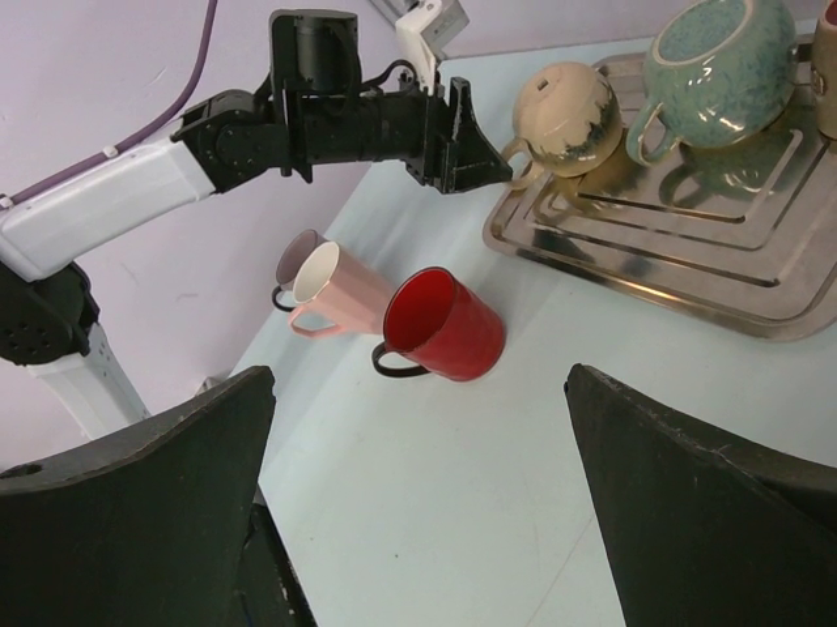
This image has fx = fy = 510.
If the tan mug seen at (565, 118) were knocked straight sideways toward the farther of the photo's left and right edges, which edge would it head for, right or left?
left
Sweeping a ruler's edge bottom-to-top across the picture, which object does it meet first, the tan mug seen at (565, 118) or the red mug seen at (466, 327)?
the red mug
